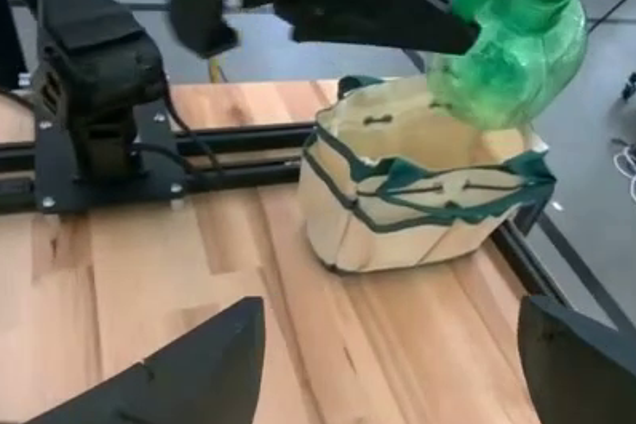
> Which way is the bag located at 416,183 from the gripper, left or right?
Going by the photo, right.
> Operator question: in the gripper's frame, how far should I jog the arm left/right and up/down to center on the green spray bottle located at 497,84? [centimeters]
Go 6.8 cm right and 3.1 cm up.
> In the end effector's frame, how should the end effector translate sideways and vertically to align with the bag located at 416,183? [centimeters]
It's 4.0 cm right and 4.8 cm down.
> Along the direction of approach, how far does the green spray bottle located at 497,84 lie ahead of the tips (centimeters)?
I'd say 18.5 cm.
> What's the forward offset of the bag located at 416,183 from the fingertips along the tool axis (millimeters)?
Something like 273 mm.
